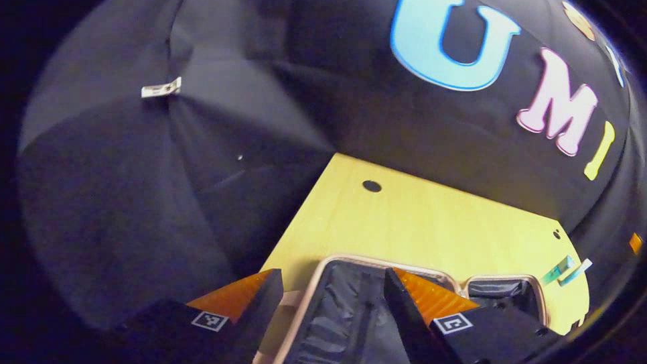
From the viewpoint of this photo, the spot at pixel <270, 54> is 0.40 m away.
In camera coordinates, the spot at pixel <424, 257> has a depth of 0.38 m.
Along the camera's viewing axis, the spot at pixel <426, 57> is 0.35 m out.
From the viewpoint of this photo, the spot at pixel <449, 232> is 0.44 m away.
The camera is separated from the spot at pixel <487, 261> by 0.37 m.
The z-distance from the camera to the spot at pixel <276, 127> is 0.51 m.
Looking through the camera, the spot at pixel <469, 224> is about 0.48 m away.
